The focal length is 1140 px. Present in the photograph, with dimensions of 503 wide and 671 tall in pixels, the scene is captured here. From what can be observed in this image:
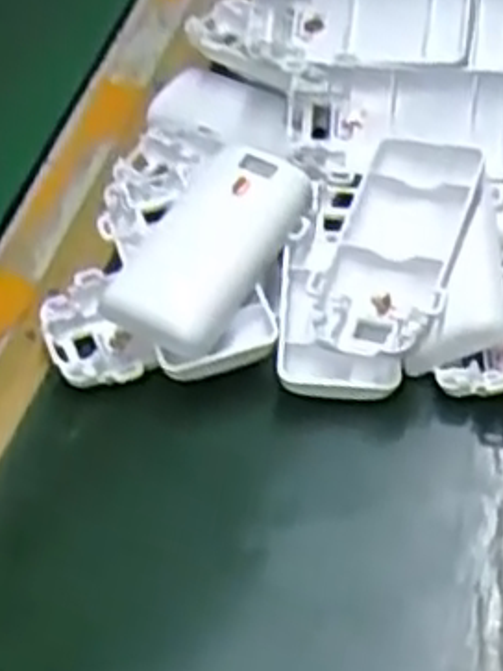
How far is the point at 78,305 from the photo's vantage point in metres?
0.45

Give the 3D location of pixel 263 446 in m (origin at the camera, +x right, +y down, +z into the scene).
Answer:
(0.005, 0.041, 0.422)

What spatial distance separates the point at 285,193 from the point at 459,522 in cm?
14.8

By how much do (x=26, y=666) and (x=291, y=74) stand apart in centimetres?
27.6

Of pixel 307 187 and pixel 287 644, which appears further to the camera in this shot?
pixel 307 187

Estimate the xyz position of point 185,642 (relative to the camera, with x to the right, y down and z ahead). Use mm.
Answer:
(-21, 98, 359)

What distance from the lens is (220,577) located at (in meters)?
0.38

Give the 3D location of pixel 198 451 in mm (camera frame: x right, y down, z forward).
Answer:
(-19, 43, 423)

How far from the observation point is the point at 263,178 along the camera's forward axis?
450 mm

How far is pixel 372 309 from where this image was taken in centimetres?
42.8

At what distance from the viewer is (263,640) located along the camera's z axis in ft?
1.17

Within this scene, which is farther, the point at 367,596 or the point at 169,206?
the point at 169,206

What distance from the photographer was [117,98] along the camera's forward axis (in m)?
0.58

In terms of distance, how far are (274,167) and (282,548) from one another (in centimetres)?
15.3

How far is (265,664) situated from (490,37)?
296 millimetres

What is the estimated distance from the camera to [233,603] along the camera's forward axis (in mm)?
368

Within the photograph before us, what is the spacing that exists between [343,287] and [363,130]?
10.1 centimetres

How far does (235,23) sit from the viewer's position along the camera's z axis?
0.57 metres

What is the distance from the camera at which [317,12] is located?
52.2 cm

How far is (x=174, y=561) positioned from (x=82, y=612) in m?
0.04
